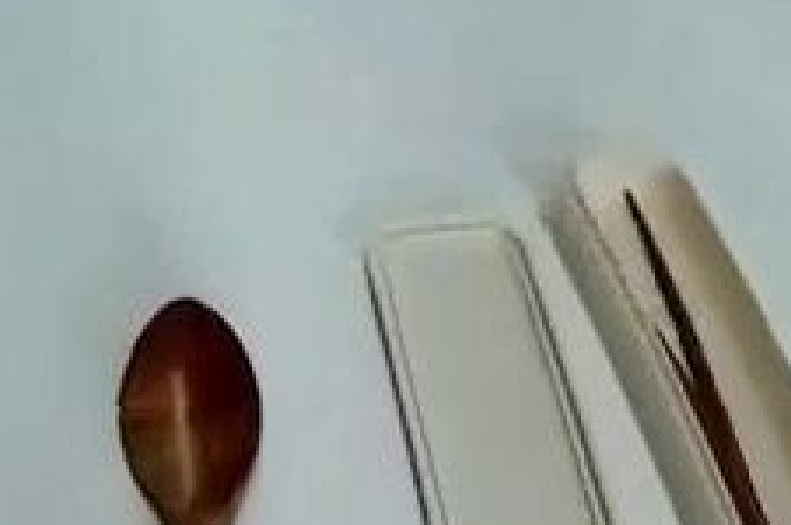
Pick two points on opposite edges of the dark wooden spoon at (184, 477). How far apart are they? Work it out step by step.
Actual size ≈ 3.1 cm
Opposite edges: (134, 477), (246, 477)
Apparent size = 246 − 134 = 112 px
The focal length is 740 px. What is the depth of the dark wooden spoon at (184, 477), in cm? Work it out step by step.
Depth = focal length × actual size / apparent size = 740 × 3.1 / 112 = 20.5 cm
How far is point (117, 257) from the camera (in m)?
0.232
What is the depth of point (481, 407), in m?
0.223
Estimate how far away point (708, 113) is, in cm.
30.8
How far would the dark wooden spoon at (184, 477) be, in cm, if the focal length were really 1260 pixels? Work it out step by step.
Depth = focal length × actual size / apparent size = 1260 × 3.1 / 112 = 34.9 cm
